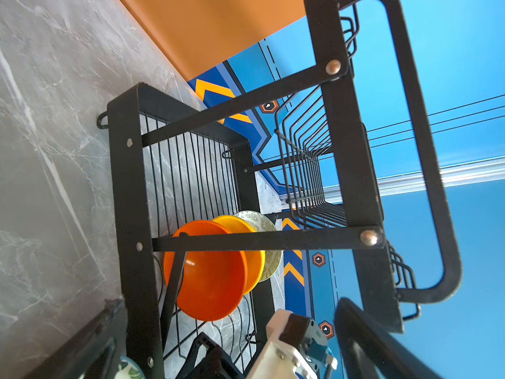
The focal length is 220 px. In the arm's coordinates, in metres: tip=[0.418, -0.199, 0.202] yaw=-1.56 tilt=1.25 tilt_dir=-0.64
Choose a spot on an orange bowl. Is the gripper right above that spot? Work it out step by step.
Orange bowl: at (211, 292)
Spot straight below the gripper: (37, 298)
Offset right in the image ≈ 0.159 m
Offset up in the image ≈ -0.001 m
Image right, in the arm's axes = (cos(yaw), sin(yaw)) = (cos(-1.56), sin(-1.56)) = (0.011, -1.000)
Image up, in the arm's axes = (-sin(yaw), cos(yaw)) = (1.000, 0.011)
Move = offset right × image right + offset up × image up = 0.159 × (0.011, -1.000) + (-0.001) × (1.000, 0.011) = (0.001, -0.159) m
Target = tip + move = (0.418, -0.199) + (0.001, -0.159) = (0.419, -0.358) m
Length of the move = √(0.001² + (-0.159)²) = 0.159 m
Lined up (within 0.02 m)? 0.159 ≥ 0.02, so no
